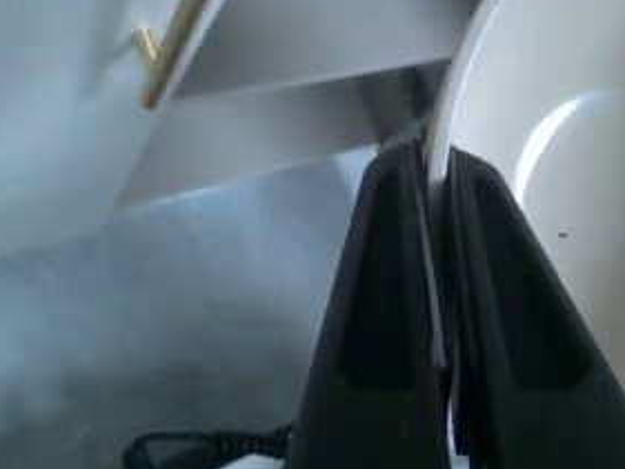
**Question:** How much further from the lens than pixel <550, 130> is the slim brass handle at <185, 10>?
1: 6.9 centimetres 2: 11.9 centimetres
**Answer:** 2

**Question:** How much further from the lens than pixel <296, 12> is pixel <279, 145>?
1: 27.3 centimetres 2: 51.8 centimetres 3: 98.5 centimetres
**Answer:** 1

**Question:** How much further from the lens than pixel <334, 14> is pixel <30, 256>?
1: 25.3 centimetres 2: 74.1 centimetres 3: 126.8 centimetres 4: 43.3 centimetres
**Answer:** 1

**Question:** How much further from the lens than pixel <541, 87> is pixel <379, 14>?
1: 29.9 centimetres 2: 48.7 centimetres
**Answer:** 2

